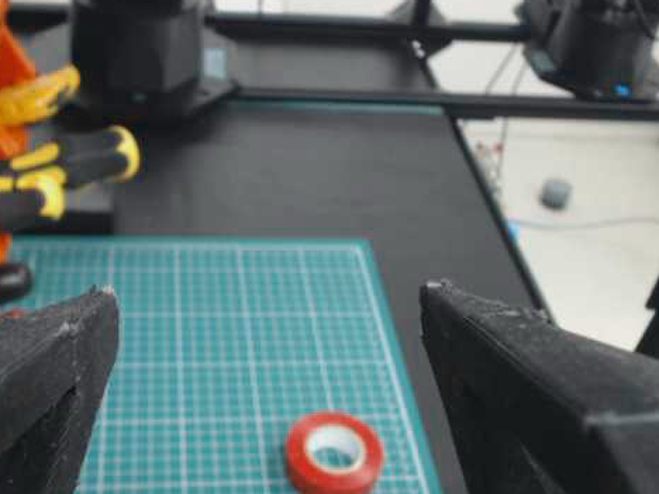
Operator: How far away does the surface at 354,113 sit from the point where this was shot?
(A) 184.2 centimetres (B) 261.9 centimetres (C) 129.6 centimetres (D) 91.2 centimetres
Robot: D
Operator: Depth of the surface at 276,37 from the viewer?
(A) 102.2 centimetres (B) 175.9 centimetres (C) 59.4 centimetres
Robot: A
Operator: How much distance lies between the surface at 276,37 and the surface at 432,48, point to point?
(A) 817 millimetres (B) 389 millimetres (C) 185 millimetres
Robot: C
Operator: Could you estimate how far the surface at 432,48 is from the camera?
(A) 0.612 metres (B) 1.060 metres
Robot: B
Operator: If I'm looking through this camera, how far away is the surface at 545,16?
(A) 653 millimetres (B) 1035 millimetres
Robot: B
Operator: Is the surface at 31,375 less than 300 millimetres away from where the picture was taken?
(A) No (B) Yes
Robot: B
